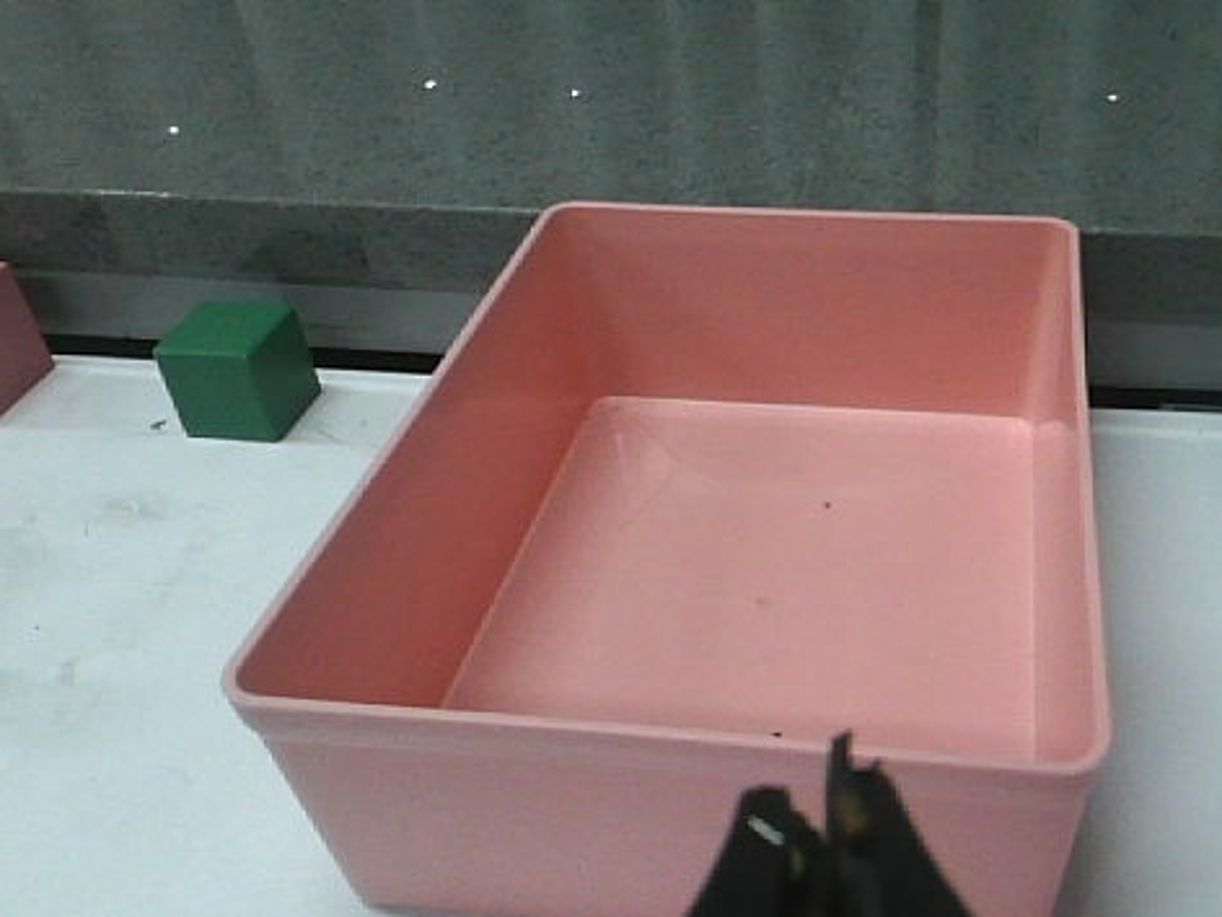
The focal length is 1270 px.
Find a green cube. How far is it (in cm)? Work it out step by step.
Location: (239, 369)
Edge pixels: (238, 301), (238, 439)
Size in pixels = 439 - 301 = 138 px
Actual size ~ 6.6 cm
Distance from the camera = focal length * actual size / size in pixels = 1270 * 6.6 / 138 = 60.7 cm
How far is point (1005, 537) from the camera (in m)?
0.55
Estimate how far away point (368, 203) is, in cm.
60.7
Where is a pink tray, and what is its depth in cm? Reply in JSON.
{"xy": [733, 496], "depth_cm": 57.2}
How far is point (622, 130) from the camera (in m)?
0.67
